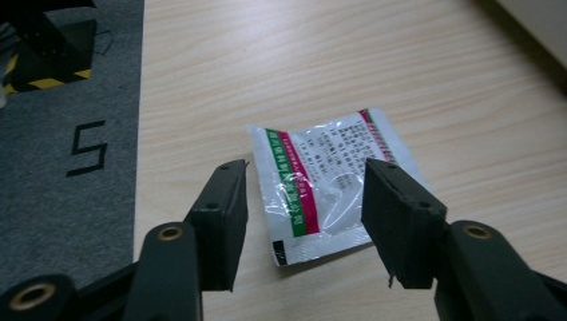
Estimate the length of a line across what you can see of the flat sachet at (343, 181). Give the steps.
True size ≈ 6.6 cm
Opposite edges: (331, 120), (356, 245)
Size in the image = √((356 − 331)² + (245 − 120)²) = 127 px
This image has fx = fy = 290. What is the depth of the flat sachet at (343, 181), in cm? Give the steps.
Depth = focal length × true size / size in the image = 290 × 6.6 / 127 = 15.1 cm
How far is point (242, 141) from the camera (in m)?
0.165
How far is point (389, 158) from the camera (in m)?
0.147
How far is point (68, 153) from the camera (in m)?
0.955
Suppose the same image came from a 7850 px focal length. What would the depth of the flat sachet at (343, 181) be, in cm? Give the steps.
Depth = focal length × true size / size in the image = 7850 × 6.6 / 127 = 408.0 cm
